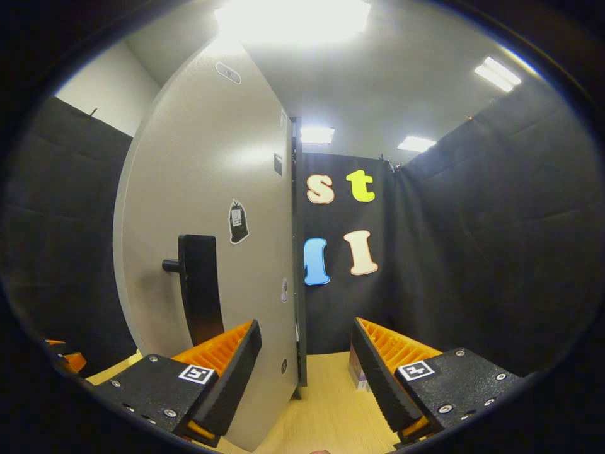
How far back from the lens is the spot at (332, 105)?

Approximately 2.214 meters.

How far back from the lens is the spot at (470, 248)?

Approximately 0.621 meters.

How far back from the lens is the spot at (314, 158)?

Approximately 1.354 meters.

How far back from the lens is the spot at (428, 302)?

Approximately 0.766 meters.

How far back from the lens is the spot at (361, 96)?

Approximately 1.970 meters.

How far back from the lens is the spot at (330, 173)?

Approximately 1.317 meters.

